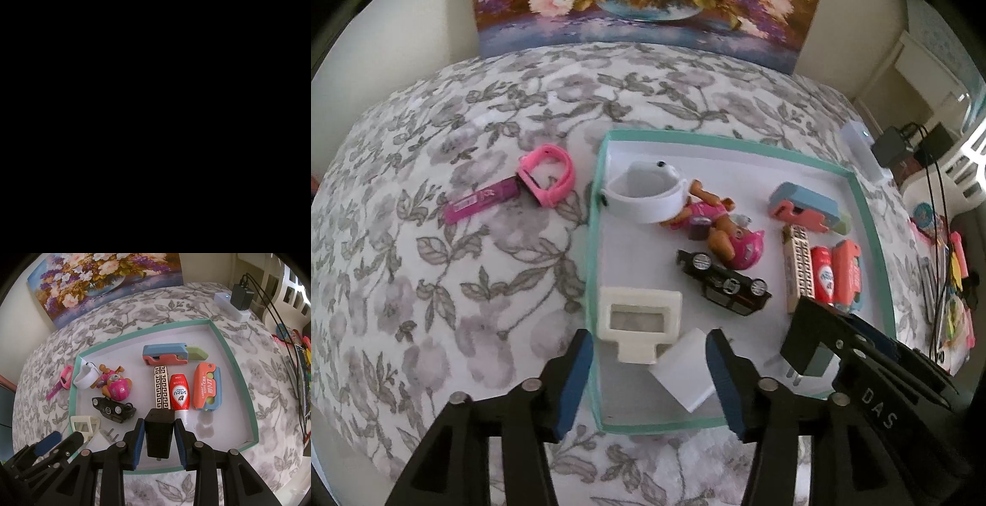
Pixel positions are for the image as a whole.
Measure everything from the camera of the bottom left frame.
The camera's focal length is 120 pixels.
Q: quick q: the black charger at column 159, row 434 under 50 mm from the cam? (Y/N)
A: N
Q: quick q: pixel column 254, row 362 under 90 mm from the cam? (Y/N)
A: N
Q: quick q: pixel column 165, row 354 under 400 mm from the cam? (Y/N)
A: Y
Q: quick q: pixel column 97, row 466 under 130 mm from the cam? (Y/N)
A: Y
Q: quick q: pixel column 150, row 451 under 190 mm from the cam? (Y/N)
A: Y
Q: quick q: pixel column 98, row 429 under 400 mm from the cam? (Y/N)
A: Y
